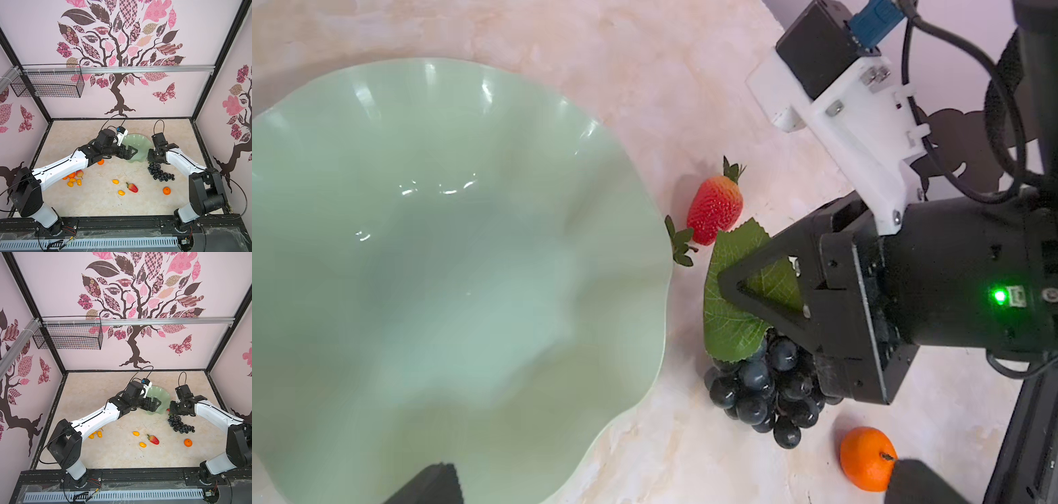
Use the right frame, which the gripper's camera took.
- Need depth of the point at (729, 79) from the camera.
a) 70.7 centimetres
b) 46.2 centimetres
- b
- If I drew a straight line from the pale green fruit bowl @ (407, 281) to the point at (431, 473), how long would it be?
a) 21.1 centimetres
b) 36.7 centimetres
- a
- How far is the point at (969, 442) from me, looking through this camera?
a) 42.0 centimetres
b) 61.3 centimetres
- a
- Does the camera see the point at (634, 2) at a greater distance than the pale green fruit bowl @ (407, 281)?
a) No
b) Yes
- b
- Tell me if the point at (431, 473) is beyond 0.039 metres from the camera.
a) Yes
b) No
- a
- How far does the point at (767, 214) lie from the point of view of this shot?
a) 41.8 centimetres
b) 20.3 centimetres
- a
